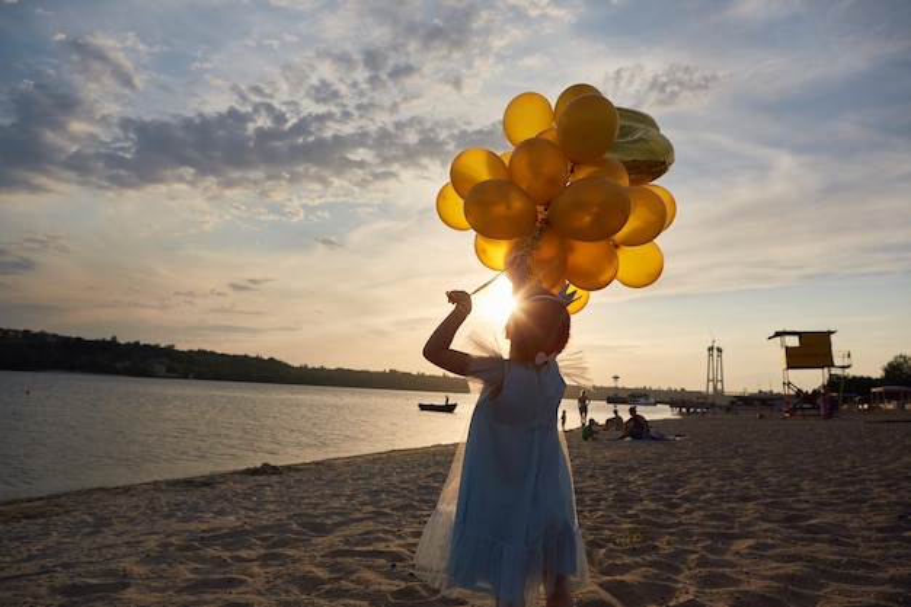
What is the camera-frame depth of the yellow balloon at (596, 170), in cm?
344.3
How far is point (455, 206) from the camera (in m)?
4.020
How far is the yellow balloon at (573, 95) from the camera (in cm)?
384.6
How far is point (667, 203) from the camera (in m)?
3.934
